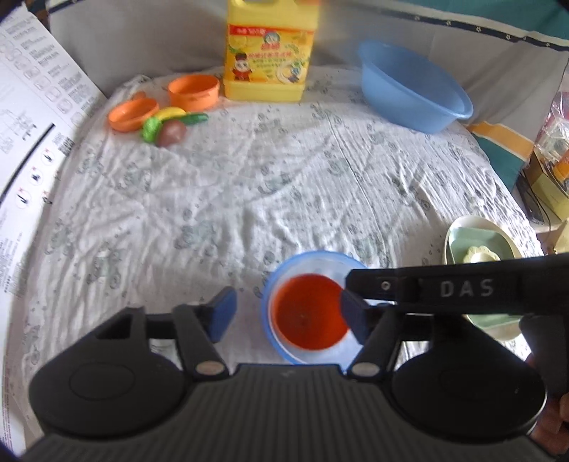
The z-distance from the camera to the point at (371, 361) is 6.4 centimeters.
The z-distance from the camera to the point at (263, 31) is 33.2 centimeters.
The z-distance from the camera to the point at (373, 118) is 45.5 centimeters.
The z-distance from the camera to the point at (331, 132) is 41.2 centimeters.
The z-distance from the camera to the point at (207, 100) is 39.4 centimeters.
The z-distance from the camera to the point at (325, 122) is 42.4 centimeters.
